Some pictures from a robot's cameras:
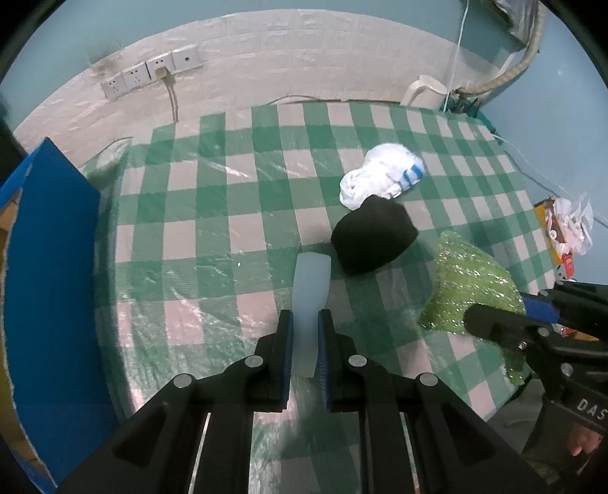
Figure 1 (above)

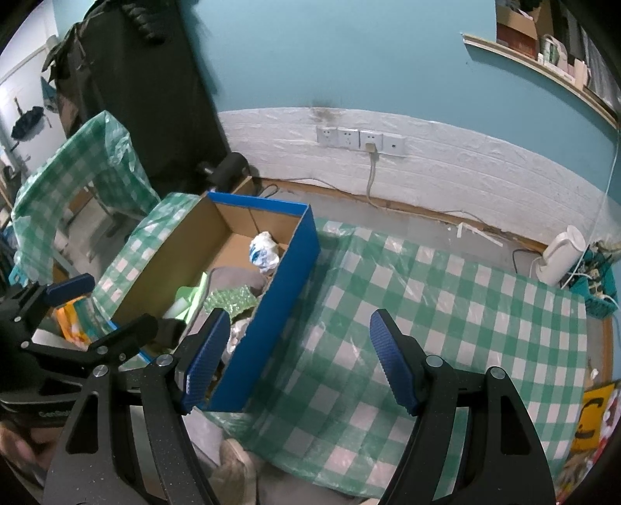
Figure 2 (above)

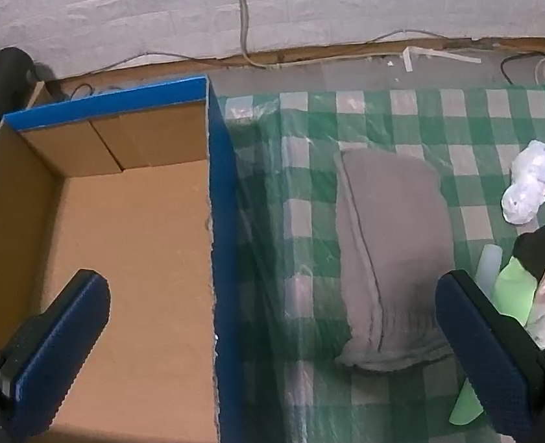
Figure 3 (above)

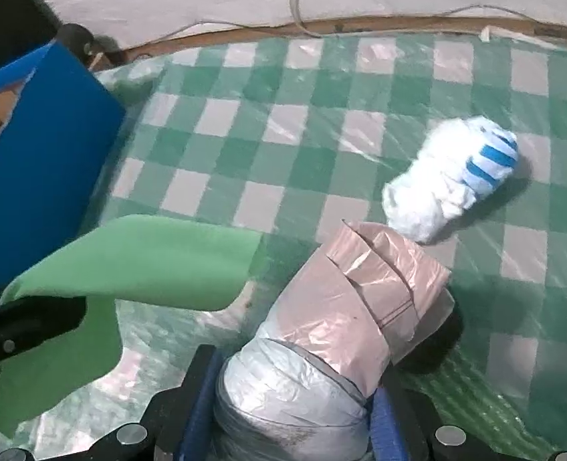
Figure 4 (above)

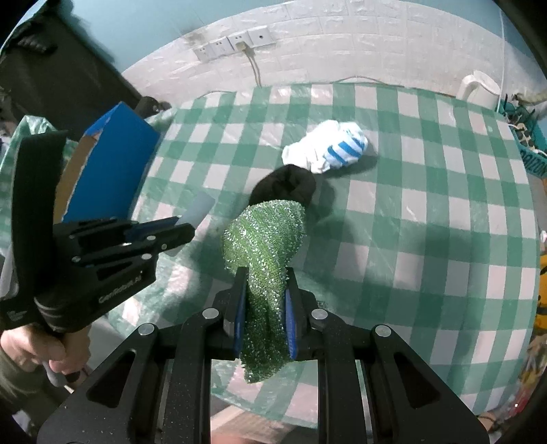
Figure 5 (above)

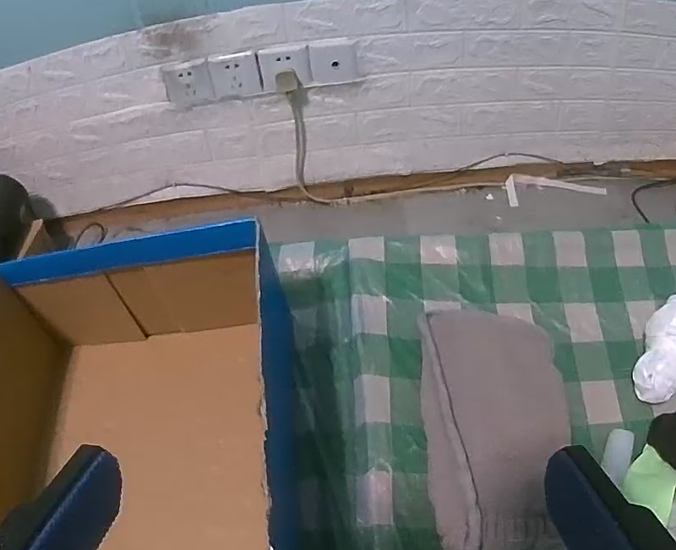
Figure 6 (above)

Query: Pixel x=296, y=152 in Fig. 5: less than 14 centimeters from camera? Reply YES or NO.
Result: NO.
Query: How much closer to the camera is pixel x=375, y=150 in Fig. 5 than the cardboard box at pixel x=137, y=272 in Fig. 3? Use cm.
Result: 15.1
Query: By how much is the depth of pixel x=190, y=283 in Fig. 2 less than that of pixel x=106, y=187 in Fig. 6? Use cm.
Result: 56.8
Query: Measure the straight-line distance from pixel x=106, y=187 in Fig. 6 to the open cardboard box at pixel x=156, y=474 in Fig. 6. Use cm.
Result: 82.3
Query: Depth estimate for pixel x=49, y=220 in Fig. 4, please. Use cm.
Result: 30.5
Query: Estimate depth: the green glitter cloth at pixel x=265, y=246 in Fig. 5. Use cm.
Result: 10.9
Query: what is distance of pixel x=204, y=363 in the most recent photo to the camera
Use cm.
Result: 39.8
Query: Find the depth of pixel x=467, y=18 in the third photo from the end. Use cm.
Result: 74.4
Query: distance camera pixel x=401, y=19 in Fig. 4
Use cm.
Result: 80.0
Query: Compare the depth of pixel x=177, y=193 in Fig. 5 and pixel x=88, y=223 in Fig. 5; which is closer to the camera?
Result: pixel x=88, y=223 in Fig. 5
